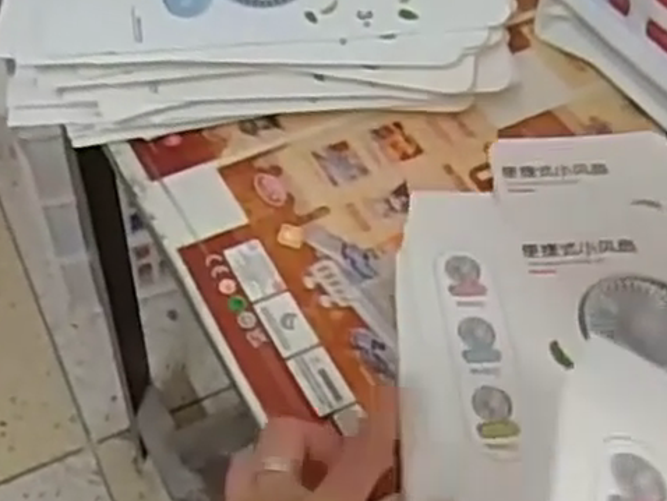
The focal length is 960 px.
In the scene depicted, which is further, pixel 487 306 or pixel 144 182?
pixel 144 182

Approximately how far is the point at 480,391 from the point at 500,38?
0.688 feet

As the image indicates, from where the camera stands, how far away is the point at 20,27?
1.672 ft

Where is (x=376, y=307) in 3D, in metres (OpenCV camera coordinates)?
(0.023, 0.031, 0.524)

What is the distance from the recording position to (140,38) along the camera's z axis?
0.51 metres

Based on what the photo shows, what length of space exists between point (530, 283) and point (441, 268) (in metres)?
0.05

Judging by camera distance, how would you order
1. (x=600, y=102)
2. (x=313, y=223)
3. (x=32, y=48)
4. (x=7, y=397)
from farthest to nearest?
(x=7, y=397) > (x=600, y=102) > (x=313, y=223) > (x=32, y=48)

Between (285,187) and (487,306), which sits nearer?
(487,306)

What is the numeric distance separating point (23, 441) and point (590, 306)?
2.993ft

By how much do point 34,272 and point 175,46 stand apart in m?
0.93

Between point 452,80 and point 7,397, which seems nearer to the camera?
point 452,80

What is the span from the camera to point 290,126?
599 millimetres

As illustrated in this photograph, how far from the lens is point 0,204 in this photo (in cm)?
142.8

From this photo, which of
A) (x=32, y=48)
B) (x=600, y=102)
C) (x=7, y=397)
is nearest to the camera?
(x=32, y=48)

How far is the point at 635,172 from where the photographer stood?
22.56 inches

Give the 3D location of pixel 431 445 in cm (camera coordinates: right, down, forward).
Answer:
(4.6, 9.2, 45.9)

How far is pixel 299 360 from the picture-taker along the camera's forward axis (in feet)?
1.64

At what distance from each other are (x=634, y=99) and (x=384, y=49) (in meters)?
0.18

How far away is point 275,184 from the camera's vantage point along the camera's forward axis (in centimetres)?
56.8

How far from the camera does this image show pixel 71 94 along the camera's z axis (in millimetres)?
537

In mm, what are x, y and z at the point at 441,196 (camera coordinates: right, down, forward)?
(62, -31, 552)

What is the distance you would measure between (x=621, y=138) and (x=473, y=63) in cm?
11.0

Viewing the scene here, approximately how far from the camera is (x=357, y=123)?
0.60 m
